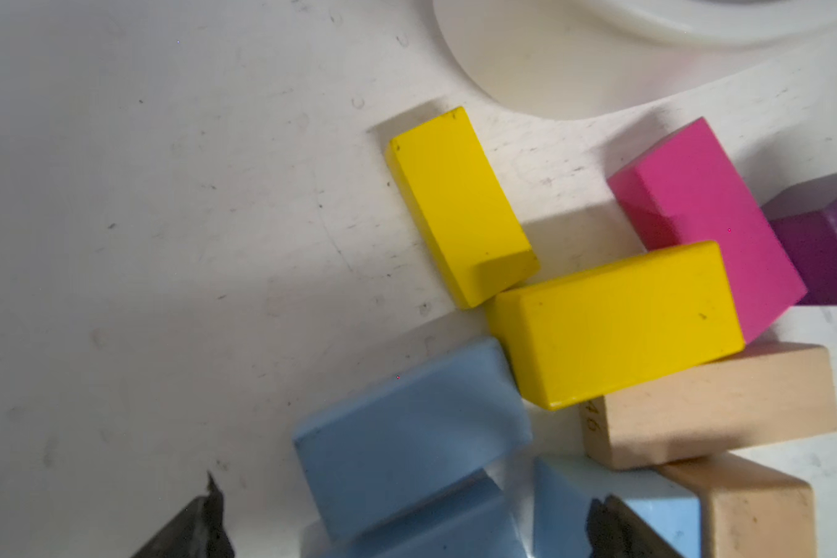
the plain wood block seen at [760, 397] vertical displacement from end effector boresight, wrist camera: 0.003 m up.
the plain wood block seen at [760, 397] side relative to gripper (left/right): Right.
gripper line-up move for the yellow block seen at [448, 184]: 0.013 m to the right, then 0.058 m up.
axial distance tip to the plain wood block seen at [760, 397]: 0.033 m.
wrist image vertical delta from the tool axis to the blue block seen at [407, 438]: 0.003 m up.
the blue block seen at [407, 438] approach depth from the gripper tips: 0.018 m.
tool tip to the yellow block seen at [448, 184] along axis: 0.053 m.
